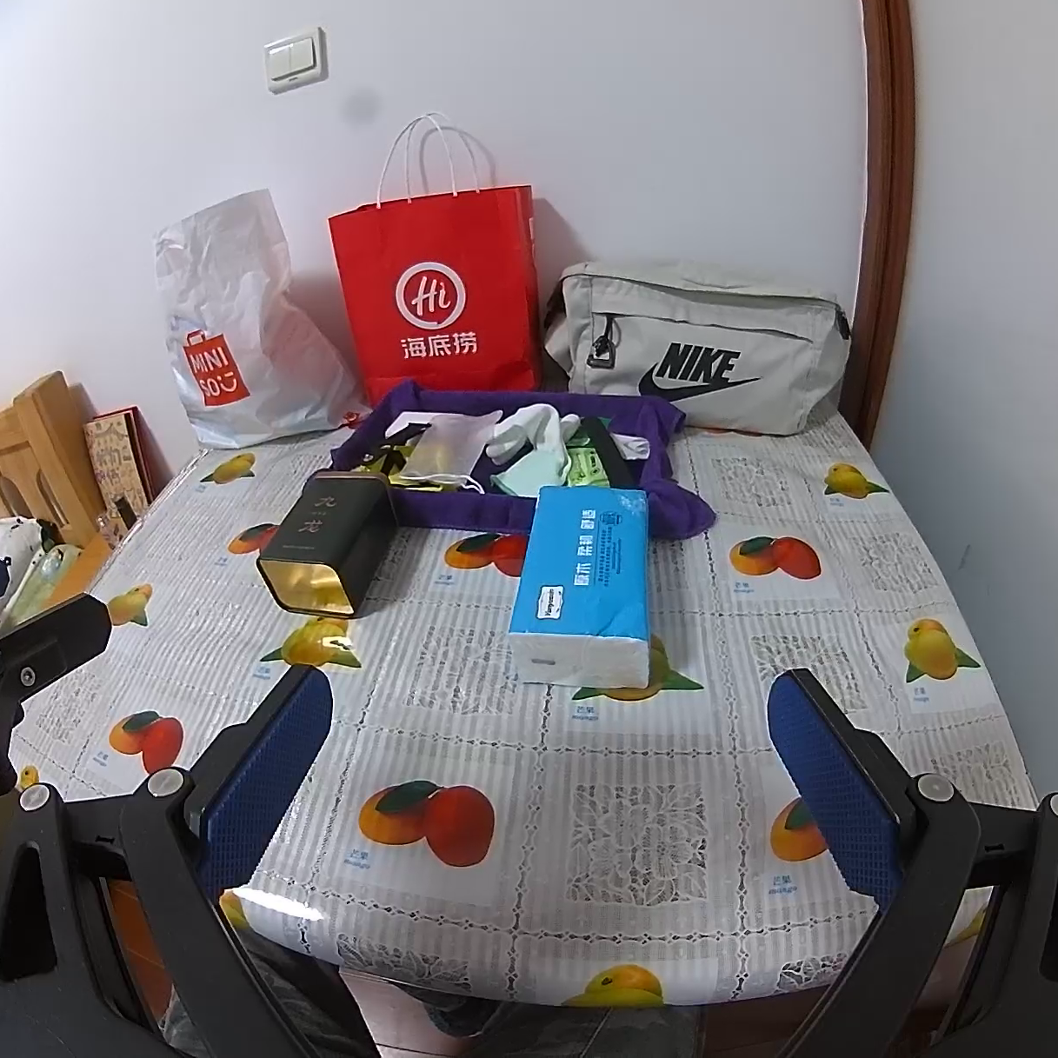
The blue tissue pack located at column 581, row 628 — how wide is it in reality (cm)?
8.5
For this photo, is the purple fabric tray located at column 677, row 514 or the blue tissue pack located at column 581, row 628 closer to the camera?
blue tissue pack
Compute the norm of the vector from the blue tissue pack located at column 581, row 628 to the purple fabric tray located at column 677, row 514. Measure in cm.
17.6
